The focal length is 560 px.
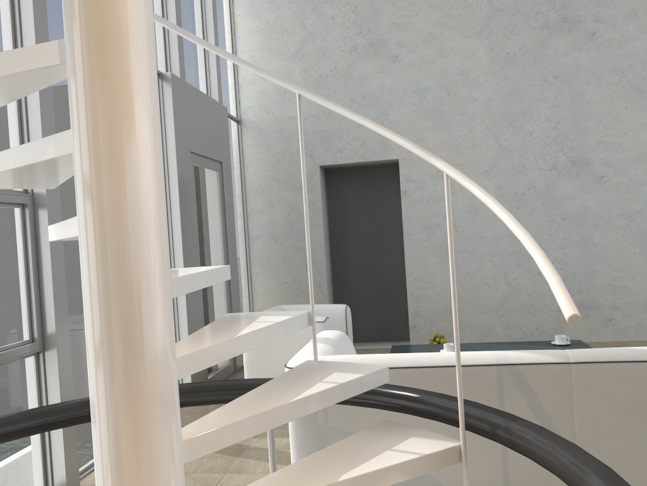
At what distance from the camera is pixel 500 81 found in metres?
6.02

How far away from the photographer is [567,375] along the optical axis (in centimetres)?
243

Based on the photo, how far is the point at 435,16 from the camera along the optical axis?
6.12 metres

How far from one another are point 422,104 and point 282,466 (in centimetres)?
430

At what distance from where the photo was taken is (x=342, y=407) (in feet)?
8.54

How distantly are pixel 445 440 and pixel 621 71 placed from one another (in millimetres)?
5381

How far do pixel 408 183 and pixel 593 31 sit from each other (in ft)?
8.08

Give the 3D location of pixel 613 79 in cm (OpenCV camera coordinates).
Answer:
(301, -170, 583)

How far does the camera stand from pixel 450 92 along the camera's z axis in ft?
20.1

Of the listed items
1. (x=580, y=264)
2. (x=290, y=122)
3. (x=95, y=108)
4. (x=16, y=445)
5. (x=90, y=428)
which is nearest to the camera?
(x=95, y=108)

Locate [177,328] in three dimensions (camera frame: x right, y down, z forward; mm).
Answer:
(-1186, 697, 4563)

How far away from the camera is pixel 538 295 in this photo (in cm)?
601

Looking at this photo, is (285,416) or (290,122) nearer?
(285,416)

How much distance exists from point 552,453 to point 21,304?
256 centimetres

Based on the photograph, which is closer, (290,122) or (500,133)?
(500,133)

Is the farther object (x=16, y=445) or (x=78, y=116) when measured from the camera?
(x=16, y=445)

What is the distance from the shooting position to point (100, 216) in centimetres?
123

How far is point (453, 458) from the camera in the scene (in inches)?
70.2

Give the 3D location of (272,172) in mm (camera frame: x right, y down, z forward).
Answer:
(-596, -815, 6481)

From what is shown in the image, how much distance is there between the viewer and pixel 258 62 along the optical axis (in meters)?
6.48

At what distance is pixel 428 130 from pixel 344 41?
1.39m

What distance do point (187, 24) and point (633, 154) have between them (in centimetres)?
466

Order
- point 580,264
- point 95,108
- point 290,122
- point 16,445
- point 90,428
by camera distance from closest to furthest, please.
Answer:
point 95,108
point 16,445
point 90,428
point 580,264
point 290,122
